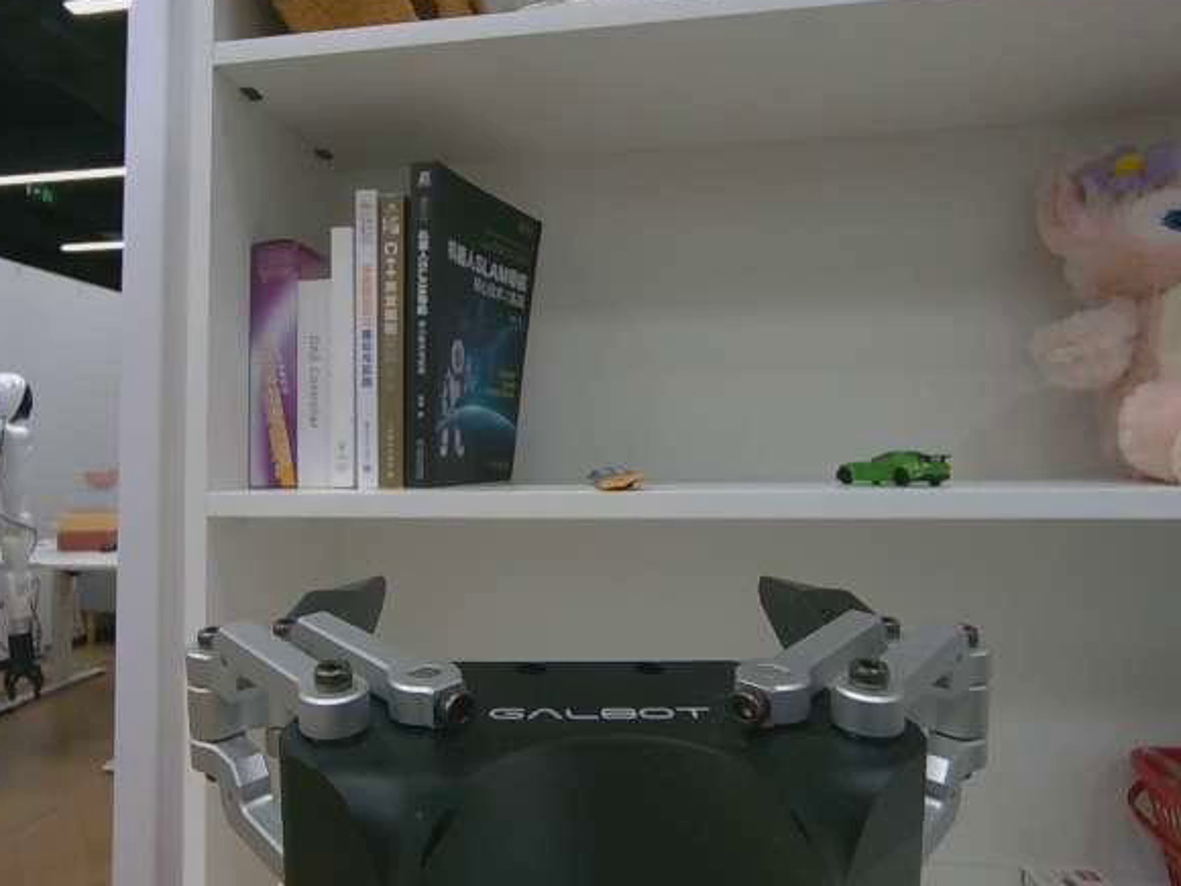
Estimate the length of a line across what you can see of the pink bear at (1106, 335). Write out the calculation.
Physical size: about 22.9 cm
Edge pixels: (1106, 157), (1106, 438)
Apparent size = 438 - 157 = 281 px
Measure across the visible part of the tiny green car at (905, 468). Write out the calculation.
Physical size: about 7.4 cm
Edge pixels: (839, 468), (949, 468)
Apparent size = 949 - 839 = 110 px
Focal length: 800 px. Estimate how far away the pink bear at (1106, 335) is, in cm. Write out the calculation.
Distance from the camera = focal length * physical size / apparent size = 800 * 22.9 / 281 = 65.2 cm
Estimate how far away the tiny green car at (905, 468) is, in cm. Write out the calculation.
Distance from the camera = focal length * physical size / apparent size = 800 * 7.4 / 110 = 53.8 cm
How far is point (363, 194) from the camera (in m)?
0.642
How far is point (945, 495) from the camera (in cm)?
50.6
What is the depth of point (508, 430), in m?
0.771
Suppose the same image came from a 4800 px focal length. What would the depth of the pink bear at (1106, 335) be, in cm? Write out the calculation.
Distance from the camera = focal length * physical size / apparent size = 4800 * 22.9 / 281 = 391.2 cm
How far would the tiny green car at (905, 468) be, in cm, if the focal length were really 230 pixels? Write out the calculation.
Distance from the camera = focal length * physical size / apparent size = 230 * 7.4 / 110 = 15.5 cm
